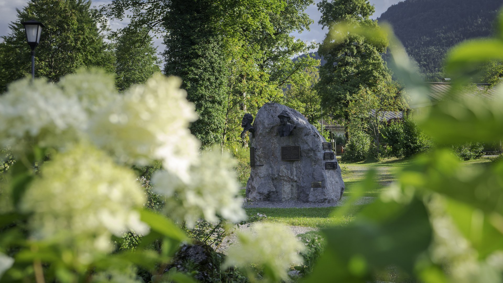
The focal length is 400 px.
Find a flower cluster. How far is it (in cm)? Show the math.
Pixel: (84, 201)
Edges: (22, 200), (143, 202)
Apparent size = sqrt((143 - 22)^2 + (202 - 200)^2) = 121 px
True size: about 14.0 cm
Distance from the camera = focal length * true size / apparent size = 400 * 14.0 / 121 = 46.3 cm
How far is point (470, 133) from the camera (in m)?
0.441
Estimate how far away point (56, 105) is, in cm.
47.6
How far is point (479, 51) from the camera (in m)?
0.442
